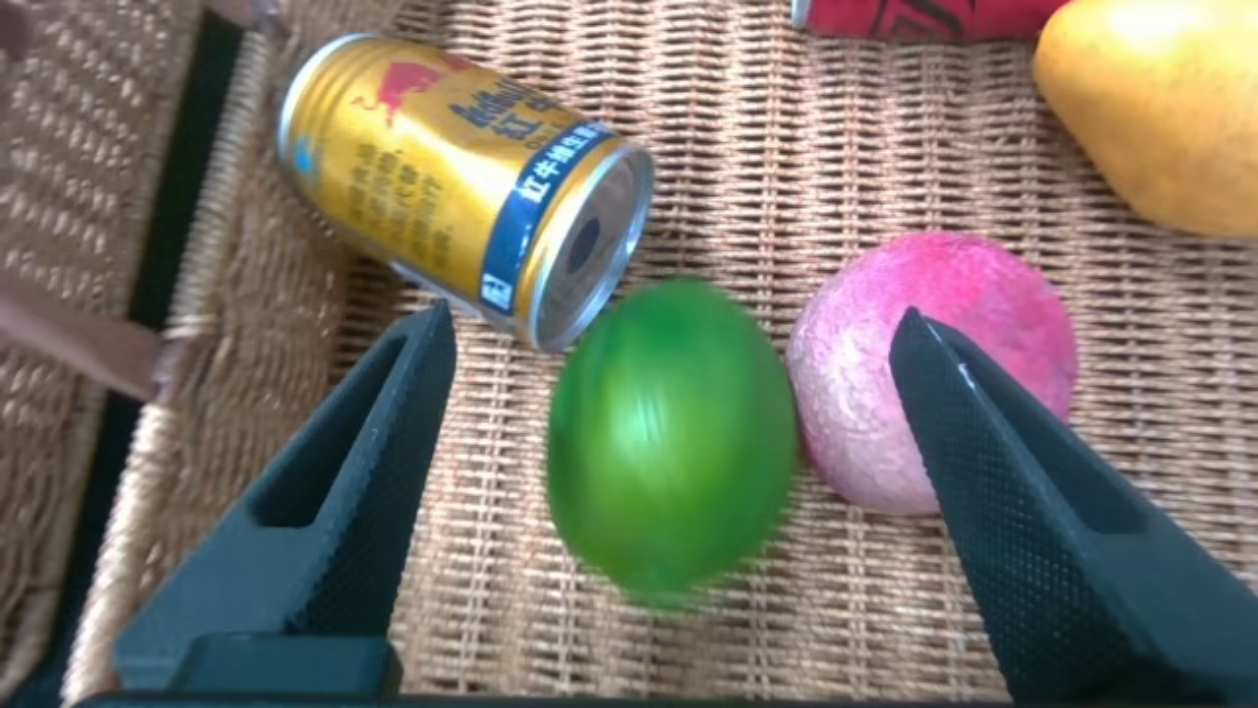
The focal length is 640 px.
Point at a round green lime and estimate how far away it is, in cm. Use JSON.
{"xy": [671, 463], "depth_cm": 13.6}
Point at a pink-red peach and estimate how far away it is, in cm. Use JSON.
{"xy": [857, 390], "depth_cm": 14.4}
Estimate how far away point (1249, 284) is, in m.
0.201
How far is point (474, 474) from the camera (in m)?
0.210
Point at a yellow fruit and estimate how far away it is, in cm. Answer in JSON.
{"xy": [1160, 109], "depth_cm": 16.9}
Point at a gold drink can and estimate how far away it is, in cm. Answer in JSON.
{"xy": [468, 191], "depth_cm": 16.1}
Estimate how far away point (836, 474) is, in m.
0.160
